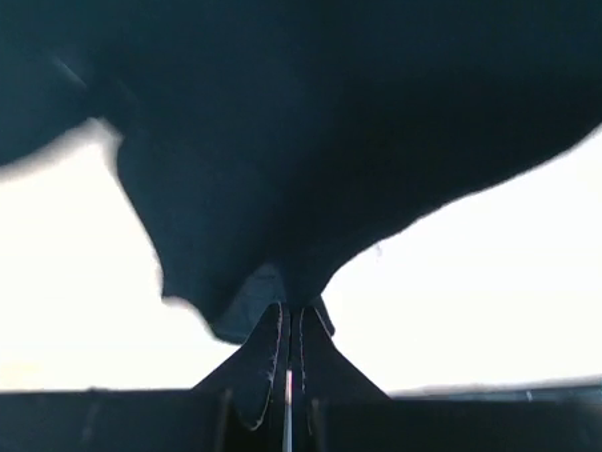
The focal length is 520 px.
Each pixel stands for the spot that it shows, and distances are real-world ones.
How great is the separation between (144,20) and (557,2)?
0.150 metres

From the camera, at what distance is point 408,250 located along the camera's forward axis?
243mm

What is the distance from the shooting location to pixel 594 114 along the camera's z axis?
191 millimetres

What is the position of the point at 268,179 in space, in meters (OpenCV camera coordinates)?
(-0.015, -0.021, 0.238)

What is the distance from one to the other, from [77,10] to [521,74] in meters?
0.173

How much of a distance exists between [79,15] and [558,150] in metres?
0.197

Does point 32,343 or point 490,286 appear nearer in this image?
point 490,286

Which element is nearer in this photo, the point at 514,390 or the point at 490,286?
the point at 490,286

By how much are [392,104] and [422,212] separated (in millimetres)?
51

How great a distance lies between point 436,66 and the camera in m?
0.193

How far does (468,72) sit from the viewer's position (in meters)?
0.192

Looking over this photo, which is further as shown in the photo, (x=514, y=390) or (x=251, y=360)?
(x=514, y=390)

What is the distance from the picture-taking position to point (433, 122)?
0.674 feet

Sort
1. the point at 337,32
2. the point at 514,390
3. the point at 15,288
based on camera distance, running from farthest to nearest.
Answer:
the point at 15,288, the point at 514,390, the point at 337,32

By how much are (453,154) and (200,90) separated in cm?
10.7

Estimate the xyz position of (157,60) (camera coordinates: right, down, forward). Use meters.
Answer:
(-0.059, -0.068, 0.218)

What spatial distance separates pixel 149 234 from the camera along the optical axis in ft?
0.907

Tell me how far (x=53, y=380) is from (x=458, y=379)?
0.295 metres

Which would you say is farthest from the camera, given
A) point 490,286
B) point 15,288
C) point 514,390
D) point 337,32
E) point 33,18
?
point 15,288

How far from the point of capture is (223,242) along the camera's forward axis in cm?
26.7

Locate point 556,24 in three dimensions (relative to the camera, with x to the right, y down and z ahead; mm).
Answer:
(85, -67, 177)

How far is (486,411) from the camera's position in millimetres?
34

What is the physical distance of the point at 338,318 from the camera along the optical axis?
277 millimetres
